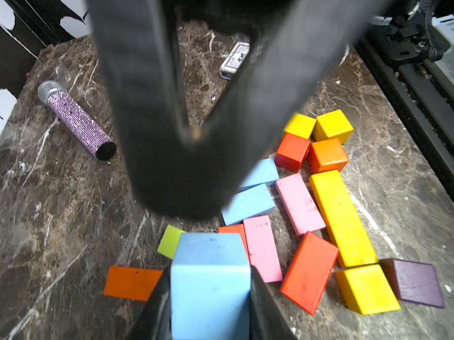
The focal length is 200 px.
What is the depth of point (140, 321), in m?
0.06
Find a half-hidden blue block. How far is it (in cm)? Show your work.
Pixel: (209, 268)
Endpoints: (170, 287), (250, 287)
Span in the image = 250 - 170 = 80 px
Real span ≈ 3.0 cm
Depth = focal length × real span / span in the image = 200 × 3.0 / 80 = 7.5 cm
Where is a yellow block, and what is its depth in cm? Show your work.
Pixel: (347, 234)
Endpoints: (327, 225), (357, 213)
Span in the image = √((357 - 327)² + (225 - 213)²) = 32 px
Real span ≈ 3.2 cm
Depth = focal length × real span / span in the image = 200 × 3.2 / 32 = 20.0 cm
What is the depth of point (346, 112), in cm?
27.3
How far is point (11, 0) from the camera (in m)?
0.53
